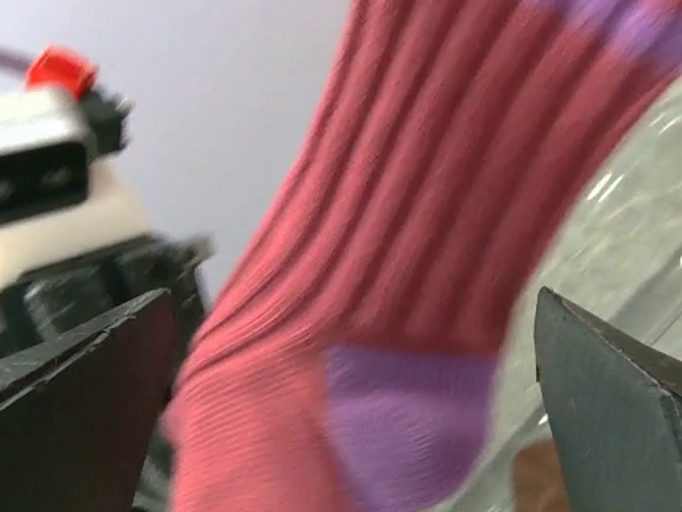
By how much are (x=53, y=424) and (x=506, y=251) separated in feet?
0.334

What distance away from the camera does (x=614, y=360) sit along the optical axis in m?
0.097

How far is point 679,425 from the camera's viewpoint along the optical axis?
0.076 metres

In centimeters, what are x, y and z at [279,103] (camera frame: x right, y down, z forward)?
(-6.6, -16.6, 67.7)

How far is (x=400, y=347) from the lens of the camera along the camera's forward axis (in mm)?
158

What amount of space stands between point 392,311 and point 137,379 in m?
0.060

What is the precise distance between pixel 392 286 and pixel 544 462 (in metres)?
0.373

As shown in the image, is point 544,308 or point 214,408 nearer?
point 544,308

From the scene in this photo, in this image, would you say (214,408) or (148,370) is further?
(214,408)

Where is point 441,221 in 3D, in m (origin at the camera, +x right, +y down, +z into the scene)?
(0.024, -0.008, 0.145)

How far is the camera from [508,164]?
140 mm

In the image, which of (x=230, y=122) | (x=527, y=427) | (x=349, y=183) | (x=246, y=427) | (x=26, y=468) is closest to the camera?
(x=26, y=468)

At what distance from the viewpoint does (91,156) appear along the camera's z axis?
0.212m

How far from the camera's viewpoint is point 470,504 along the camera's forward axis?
52.5 centimetres

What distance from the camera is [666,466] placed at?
0.079 m

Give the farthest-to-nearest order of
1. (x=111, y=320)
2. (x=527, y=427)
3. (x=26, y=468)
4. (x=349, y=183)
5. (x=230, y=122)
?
(x=230, y=122) > (x=527, y=427) > (x=349, y=183) > (x=111, y=320) > (x=26, y=468)

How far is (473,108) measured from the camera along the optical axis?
135 mm

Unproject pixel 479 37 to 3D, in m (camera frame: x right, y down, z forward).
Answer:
(0.030, -0.047, 0.129)

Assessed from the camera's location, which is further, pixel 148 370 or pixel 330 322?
pixel 330 322

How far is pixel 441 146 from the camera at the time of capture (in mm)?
138

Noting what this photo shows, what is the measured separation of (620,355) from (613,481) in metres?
0.020

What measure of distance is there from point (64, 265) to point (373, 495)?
0.435ft

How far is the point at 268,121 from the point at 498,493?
436mm
